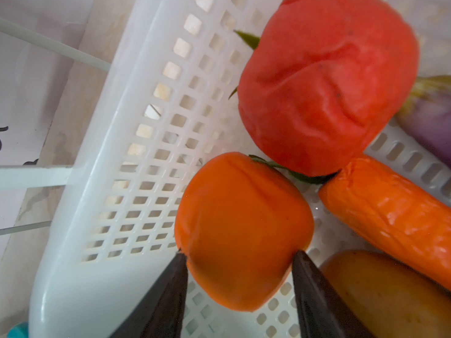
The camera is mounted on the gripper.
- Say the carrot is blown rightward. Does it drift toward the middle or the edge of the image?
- The edge
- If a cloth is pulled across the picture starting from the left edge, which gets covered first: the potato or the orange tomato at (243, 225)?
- The orange tomato
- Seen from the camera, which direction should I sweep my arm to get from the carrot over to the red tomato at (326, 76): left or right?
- Left
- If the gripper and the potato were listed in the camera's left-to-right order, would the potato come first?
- No
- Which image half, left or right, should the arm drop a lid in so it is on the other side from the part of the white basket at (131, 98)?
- Right
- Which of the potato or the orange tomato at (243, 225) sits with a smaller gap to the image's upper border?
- The orange tomato
